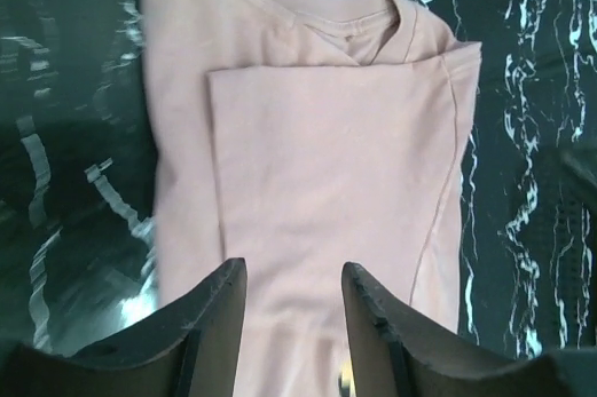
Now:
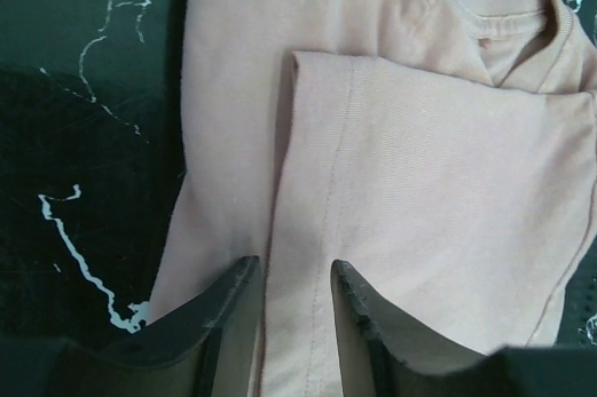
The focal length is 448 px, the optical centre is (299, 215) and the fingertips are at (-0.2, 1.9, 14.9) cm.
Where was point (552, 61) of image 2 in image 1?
[409, 39]
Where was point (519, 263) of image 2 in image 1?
[409, 180]
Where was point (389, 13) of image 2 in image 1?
[266, 37]
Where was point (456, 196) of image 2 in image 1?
[343, 141]
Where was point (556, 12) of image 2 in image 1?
[397, 7]
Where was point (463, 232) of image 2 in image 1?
[355, 165]
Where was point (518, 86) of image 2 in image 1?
[384, 61]
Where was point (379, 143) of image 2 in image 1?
[274, 117]
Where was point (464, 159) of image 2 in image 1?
[346, 117]
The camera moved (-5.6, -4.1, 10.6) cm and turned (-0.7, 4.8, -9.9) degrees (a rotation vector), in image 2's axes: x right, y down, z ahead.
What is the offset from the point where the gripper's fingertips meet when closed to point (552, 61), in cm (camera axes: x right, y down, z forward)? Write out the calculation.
Match in image 1: (409, 39)
Lens distortion: small
With the camera's turn undone = (409, 39) rotated by (0.7, -4.8, 9.9) degrees = (399, 54)
Disparity in x = 399 - 552 = -153 px
Pixels from centre = 399 - 299 = 100 px
Depth = (focal length * move right - pixels from centre * move ahead) / disparity = (448 * (-5.6) - 100 * 10.6) / (-153) = (-2508.8 - 1060) / (-153) = -3568.8 / (-153) = 23.3 cm
Right of the camera ≈ 13.3 cm
Down from the camera ≈ -8.2 cm
Offset = (right, down, depth) - fingertips = (13.3, -8.2, 23.3) - (-0.2, 1.9, 14.9) = (13.5, -10.1, 8.4) cm
If I closed now, would that point be between the fingertips? no
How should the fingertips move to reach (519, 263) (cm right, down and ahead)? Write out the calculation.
Match in image 1: (409, 180)
Lens distortion: small
With the camera's turn undone = (409, 180) rotated by (0.7, -4.8, 9.9) degrees = (375, 191)
Disparity in x = 375 - 519 = -144 px
Pixels from centre = 375 - 299 = 76 px
Depth = (focal length * move right - pixels from centre * move ahead) / disparity = (448 * (-5.6) - 76 * 10.6) / (-144) = (-2508.8 - 805.6) / (-144) = -3314.4 / (-144) = 23.0 cm
Right of the camera = (x - centre x) * depth / focal length = (519 - 299) * 23.0 / 448 = 11.3 cm
Down from the camera = (y - centre y) * depth / focal length = (263 - 215) * 23.0 / 448 = 2.5 cm
Offset = (right, down, depth) - fingertips = (11.3, 2.5, 23.0) - (-0.2, 1.9, 14.9) = (11.5, 0.6, 8.1) cm
If I closed now, would that point be between the fingertips? no
